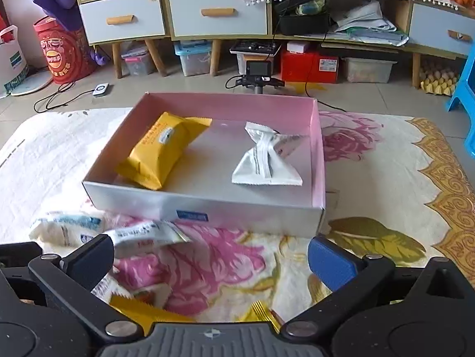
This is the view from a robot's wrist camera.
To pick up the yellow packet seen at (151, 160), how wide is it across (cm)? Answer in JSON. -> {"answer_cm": 5.0}
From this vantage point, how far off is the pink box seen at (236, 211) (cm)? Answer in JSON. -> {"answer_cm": 28.4}
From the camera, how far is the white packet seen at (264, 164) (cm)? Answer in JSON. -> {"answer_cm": 32.9}
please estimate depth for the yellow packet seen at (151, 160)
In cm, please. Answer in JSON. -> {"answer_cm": 34.6}
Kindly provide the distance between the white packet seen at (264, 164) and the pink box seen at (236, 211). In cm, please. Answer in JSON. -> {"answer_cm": 7.1}
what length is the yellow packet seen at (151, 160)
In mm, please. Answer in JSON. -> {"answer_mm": 97}
